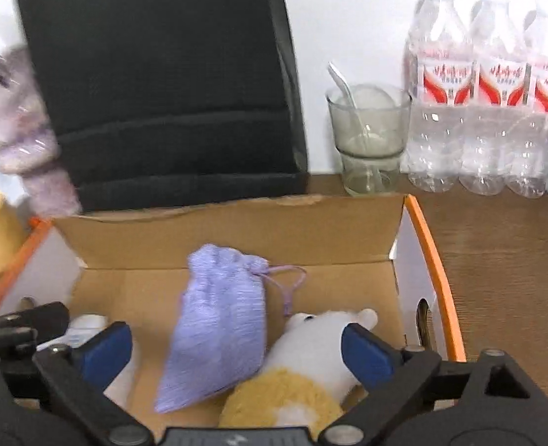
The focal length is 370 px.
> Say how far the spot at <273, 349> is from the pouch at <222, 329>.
45 mm
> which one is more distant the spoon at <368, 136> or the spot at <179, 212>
the spoon at <368, 136>
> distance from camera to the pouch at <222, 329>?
236 mm
